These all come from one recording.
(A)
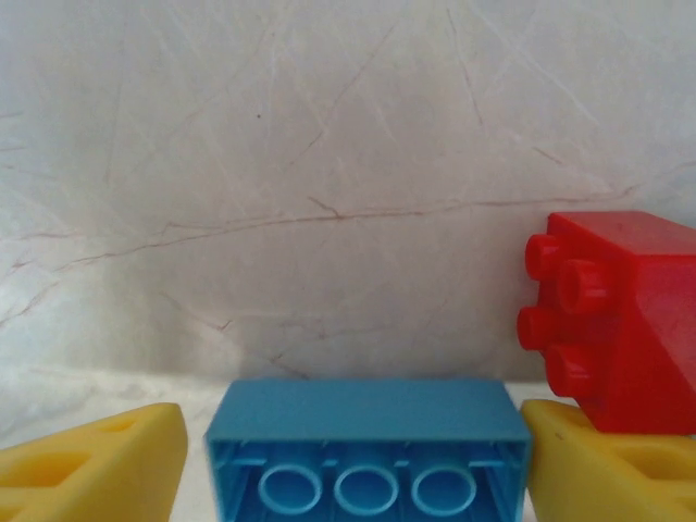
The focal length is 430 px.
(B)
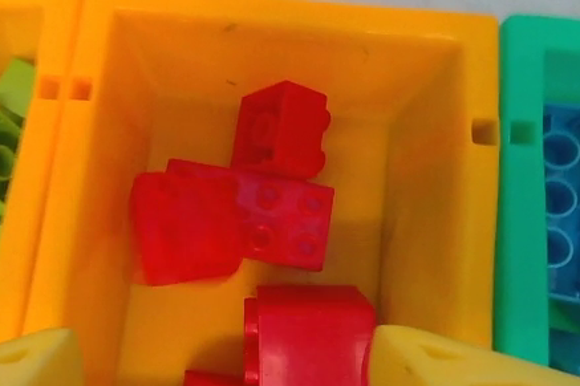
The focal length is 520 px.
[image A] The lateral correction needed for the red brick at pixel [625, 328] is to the right.
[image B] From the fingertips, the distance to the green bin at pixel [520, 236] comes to 8.9cm.
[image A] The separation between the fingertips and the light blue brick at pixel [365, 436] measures 1.3cm.
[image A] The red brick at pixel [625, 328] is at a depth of 6.5cm.
